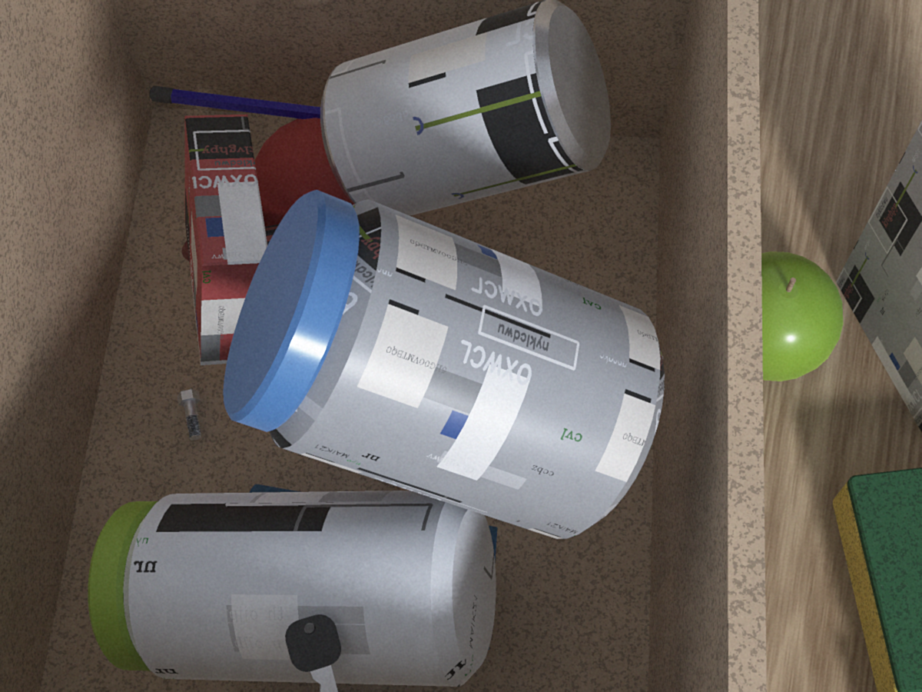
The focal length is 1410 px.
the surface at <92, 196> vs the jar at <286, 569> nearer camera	the jar at <286, 569>
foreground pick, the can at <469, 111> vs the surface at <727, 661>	the surface at <727, 661>
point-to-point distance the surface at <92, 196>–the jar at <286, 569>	9.9 inches
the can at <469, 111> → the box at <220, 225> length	4.4 inches
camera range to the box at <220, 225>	23.0 inches
